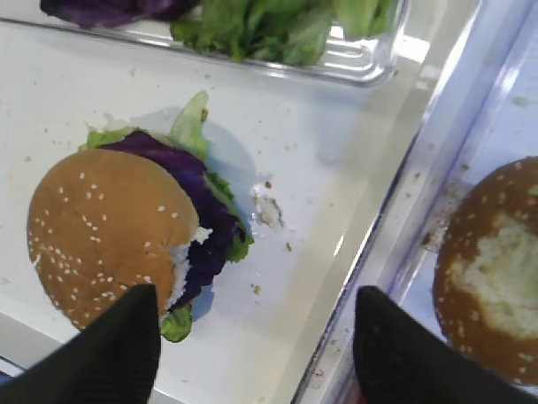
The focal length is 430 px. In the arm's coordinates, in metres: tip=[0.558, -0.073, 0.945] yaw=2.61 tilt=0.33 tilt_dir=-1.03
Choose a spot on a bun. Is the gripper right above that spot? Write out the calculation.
Bun: pixel (105, 235)
Spot straight below the gripper: (319, 212)
Gap right in the picture ~ -0.078 m
Gap up in the picture ~ 0.003 m
Picture right, in the arm's axes = (cos(yaw), sin(yaw)) = (cos(2.61), sin(2.61)) = (-0.862, 0.507)
Picture up, in the arm's axes = (-sin(yaw), cos(yaw)) = (-0.507, -0.862)
Move = gap right * picture right + gap up * picture up = -0.078 * (-0.862, 0.507) + 0.003 * (-0.507, -0.862) = (0.066, -0.042) m
Goal = tip + move = (0.558, -0.073) + (0.066, -0.042) = (0.624, -0.115) m
Length of the move = sqrt(0.066**2 + (-0.042)**2) = 0.078 m
Lined up (within 0.02 m)? 0.078 >= 0.02, so no
